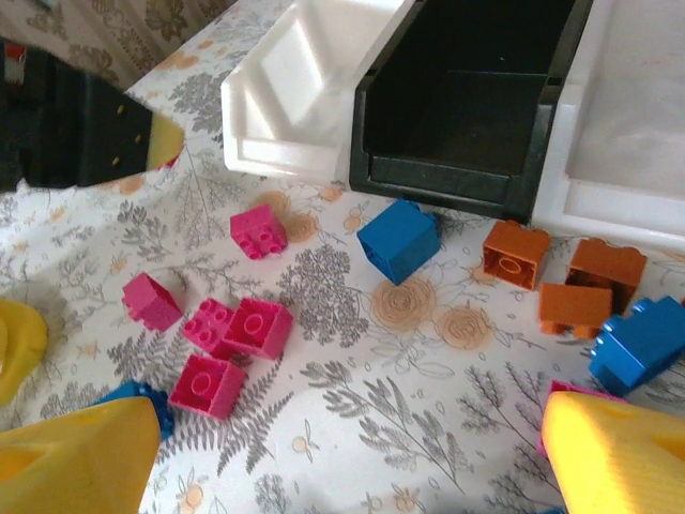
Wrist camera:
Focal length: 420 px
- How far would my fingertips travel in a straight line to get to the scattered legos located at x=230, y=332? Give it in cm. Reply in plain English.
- Looks like 18.6 cm.
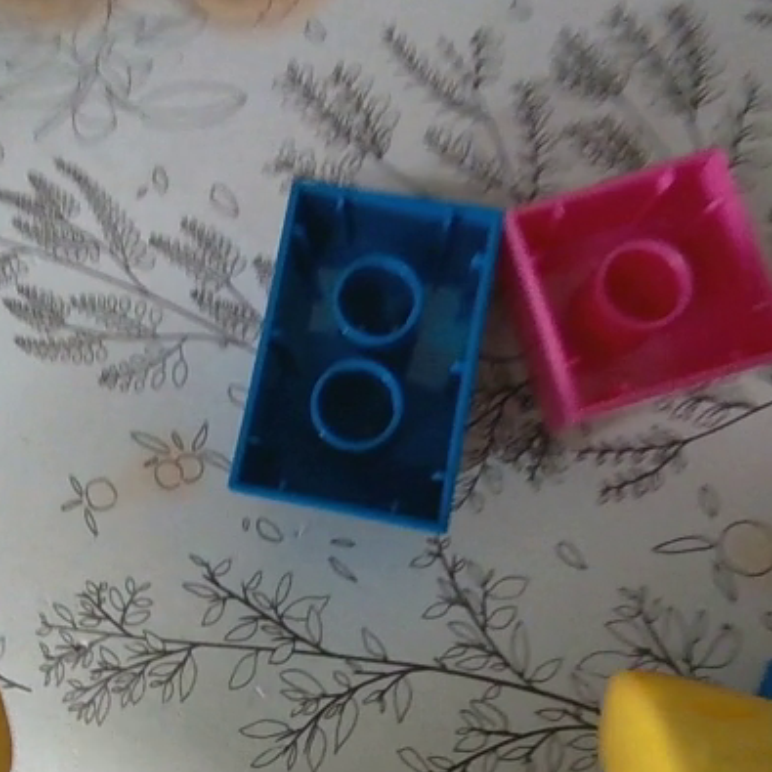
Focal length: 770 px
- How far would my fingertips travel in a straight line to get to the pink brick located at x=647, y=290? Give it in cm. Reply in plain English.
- Looks like 7.9 cm.
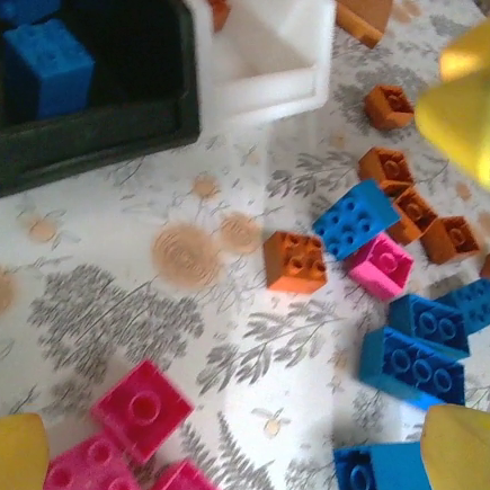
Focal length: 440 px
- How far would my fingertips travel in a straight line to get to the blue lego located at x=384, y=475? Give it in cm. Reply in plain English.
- Looks like 14.9 cm.
